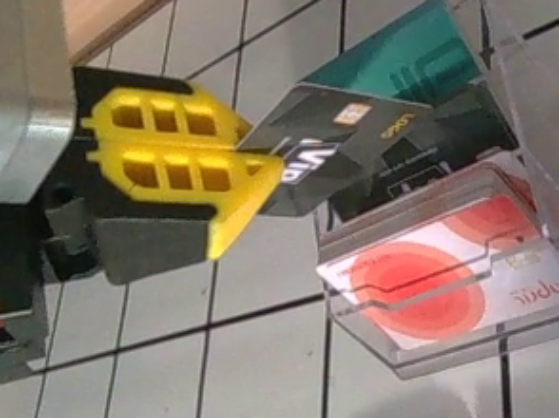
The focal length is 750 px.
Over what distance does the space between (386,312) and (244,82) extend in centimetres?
25.3

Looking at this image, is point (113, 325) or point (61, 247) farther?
point (113, 325)

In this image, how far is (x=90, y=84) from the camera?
23.3cm

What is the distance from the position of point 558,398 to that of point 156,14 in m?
0.500

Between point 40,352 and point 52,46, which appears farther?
point 40,352

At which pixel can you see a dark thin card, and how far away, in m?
[337,139], 0.255 m

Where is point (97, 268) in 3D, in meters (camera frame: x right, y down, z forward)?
(-0.060, 0.020, 0.259)

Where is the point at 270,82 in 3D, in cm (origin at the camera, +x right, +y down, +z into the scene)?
(-0.4, -8.1, 48.6)

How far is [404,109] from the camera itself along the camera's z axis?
0.249 meters

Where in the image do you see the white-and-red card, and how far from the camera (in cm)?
(459,278), 27.8 cm

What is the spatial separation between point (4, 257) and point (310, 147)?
0.102 metres

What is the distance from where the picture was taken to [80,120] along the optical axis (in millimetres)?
226

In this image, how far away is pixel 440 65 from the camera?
0.288 m

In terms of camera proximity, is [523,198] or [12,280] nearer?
[12,280]

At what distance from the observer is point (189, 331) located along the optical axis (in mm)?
461

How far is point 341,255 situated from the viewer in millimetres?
294

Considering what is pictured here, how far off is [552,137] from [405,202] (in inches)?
2.36

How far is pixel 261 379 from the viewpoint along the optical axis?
39.7 centimetres

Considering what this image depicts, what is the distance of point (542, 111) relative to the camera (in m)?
0.271
